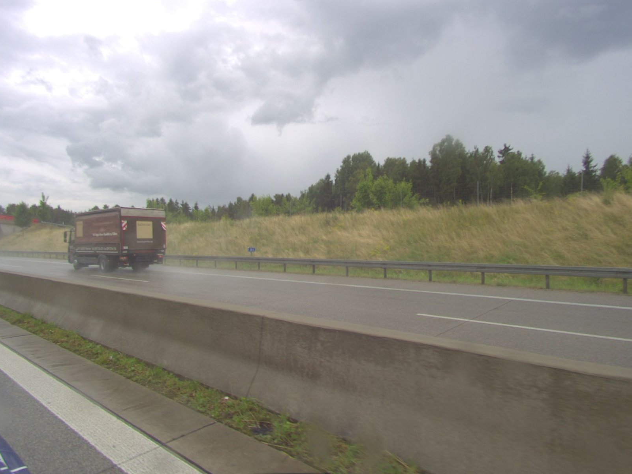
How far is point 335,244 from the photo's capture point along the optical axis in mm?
24359

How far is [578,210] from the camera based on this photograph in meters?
19.3

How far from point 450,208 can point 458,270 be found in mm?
6516

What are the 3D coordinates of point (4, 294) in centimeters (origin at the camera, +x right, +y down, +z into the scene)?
(-763, 137, 934)

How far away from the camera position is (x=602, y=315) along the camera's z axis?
8.28 meters

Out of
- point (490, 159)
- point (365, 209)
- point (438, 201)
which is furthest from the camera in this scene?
point (490, 159)

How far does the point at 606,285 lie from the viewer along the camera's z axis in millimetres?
12843

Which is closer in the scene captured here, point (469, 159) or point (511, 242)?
point (511, 242)

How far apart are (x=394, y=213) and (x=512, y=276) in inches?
397

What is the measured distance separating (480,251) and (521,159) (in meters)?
55.7

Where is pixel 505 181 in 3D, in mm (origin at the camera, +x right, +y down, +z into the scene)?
(32125, -9172, 68146)

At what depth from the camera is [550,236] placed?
1831 cm

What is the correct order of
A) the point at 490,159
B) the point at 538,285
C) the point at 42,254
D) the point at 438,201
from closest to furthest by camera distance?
the point at 538,285
the point at 438,201
the point at 42,254
the point at 490,159

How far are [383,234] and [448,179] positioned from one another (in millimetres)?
54999

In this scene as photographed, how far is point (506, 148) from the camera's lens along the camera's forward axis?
230ft

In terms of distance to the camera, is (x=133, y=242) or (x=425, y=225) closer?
(x=133, y=242)

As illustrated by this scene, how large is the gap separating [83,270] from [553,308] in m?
23.0

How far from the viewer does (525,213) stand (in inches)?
802

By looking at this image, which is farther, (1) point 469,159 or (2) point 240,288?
(1) point 469,159

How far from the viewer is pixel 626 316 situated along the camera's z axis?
809 cm

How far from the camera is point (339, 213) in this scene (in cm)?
2897

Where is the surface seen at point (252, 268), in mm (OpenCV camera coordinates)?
(-3816, 1848, 23343)

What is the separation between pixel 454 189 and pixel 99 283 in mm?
68299
